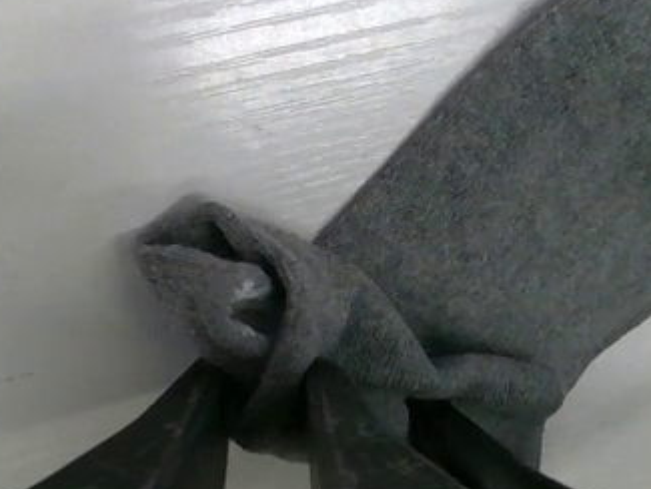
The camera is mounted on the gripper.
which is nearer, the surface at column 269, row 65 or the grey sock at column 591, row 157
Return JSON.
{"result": "surface at column 269, row 65"}
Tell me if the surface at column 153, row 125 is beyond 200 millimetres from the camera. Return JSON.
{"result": false}
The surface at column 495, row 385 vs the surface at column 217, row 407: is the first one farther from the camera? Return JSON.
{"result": true}
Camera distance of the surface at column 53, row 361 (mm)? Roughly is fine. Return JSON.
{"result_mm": 136}
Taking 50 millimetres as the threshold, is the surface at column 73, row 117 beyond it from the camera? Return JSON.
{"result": true}
